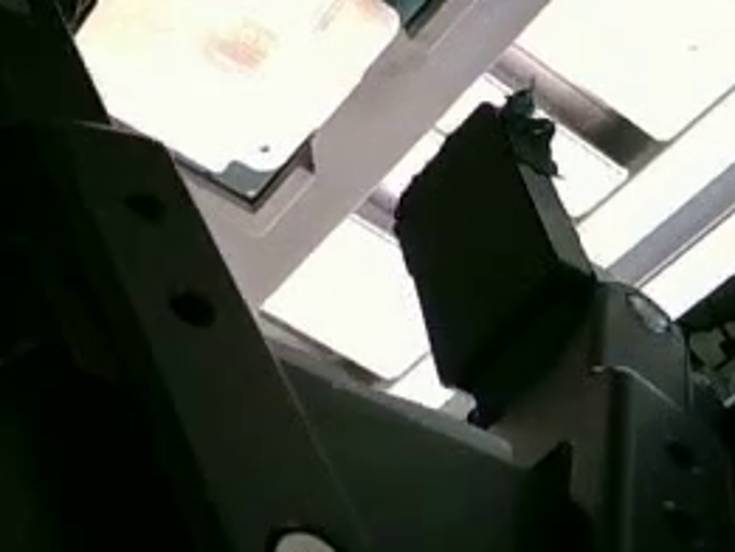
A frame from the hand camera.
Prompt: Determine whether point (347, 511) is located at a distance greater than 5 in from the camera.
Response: no

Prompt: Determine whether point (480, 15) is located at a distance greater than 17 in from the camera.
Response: no

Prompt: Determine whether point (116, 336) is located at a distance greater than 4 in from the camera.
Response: no

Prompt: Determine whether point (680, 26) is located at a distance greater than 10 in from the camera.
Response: no

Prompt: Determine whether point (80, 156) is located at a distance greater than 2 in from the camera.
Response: yes

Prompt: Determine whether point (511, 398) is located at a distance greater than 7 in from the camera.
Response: no

